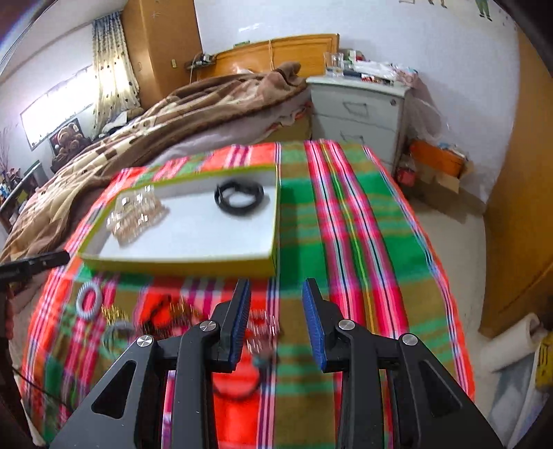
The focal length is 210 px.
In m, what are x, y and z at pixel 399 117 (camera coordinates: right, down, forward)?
(0.451, -0.418, 0.595)

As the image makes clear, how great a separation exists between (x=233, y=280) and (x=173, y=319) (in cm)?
6.9

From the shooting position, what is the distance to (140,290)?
191 millimetres

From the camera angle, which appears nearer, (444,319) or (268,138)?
(444,319)

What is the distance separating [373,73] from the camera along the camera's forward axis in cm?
65.4

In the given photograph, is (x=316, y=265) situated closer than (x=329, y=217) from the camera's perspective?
Yes

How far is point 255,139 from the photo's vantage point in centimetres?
71.4

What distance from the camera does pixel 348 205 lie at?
0.243m

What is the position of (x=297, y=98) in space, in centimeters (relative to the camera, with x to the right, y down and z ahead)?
(9.4, -55.8, 76.1)

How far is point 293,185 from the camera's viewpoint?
285mm

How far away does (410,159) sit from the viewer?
0.799 meters

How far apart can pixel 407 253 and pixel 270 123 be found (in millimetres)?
713

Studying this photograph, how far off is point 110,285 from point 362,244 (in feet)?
0.966

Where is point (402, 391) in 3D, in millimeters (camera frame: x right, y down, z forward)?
(43, 54, 46)

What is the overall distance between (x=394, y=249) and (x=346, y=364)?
0.532ft

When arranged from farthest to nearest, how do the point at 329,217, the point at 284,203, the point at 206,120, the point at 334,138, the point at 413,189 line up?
the point at 413,189
the point at 334,138
the point at 206,120
the point at 284,203
the point at 329,217

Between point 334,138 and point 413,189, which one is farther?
point 413,189

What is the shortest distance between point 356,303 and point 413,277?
0.213ft

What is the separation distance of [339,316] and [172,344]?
7.0 centimetres

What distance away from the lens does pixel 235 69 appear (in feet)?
4.304

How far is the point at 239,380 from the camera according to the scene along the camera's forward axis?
5.11 inches

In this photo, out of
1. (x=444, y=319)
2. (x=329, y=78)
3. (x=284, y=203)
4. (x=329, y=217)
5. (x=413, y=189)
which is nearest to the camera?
(x=444, y=319)

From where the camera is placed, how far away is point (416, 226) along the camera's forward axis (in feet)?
0.682
